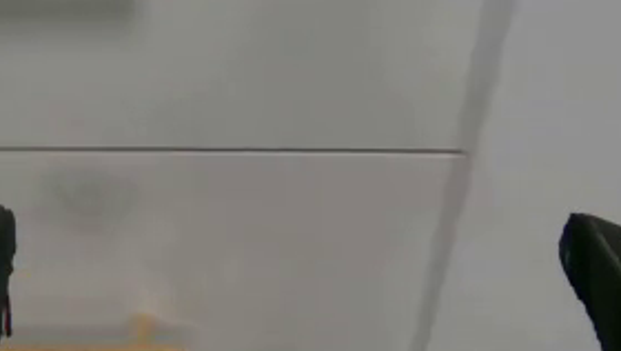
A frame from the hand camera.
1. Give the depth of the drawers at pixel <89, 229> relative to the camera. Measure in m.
Roughly 0.307 m.
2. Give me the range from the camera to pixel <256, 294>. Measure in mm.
Roughly 337 mm.
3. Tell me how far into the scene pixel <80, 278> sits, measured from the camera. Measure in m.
Roughly 0.326 m.
